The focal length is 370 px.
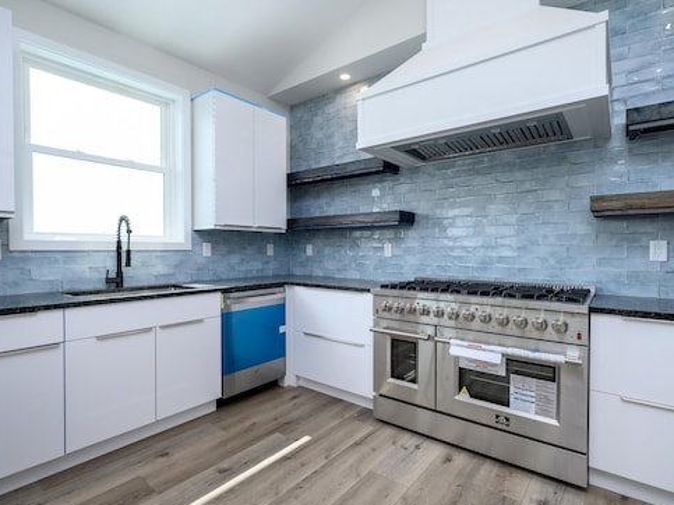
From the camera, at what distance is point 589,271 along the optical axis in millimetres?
2306

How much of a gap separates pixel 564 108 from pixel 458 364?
1477 millimetres

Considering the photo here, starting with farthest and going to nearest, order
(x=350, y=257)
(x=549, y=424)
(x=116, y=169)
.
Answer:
(x=350, y=257)
(x=116, y=169)
(x=549, y=424)

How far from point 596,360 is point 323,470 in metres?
1.51

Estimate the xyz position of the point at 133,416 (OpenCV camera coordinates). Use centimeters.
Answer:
(-121, 98, 224)

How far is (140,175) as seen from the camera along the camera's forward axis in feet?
9.90

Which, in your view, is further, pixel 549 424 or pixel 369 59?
pixel 369 59

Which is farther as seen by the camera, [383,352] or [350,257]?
[350,257]

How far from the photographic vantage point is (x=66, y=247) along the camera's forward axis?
247 cm

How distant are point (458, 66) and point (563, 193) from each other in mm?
1077

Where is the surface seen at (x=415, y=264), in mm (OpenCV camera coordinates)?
(659, 100, 3122)

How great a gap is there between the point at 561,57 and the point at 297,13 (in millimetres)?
2103

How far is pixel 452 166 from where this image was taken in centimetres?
291

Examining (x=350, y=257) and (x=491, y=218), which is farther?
(x=350, y=257)

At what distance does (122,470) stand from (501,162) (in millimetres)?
3032

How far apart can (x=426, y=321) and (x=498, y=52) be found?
1.56 meters

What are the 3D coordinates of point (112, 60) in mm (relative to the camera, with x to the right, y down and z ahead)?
(-1618, -1384, 2709)

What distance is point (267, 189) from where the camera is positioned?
11.4ft

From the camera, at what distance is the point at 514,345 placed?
6.56 feet

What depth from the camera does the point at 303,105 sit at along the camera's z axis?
3.97 meters

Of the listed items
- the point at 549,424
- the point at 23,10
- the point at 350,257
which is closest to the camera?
the point at 549,424

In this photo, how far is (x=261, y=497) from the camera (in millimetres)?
1794

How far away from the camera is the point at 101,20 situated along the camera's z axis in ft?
8.52
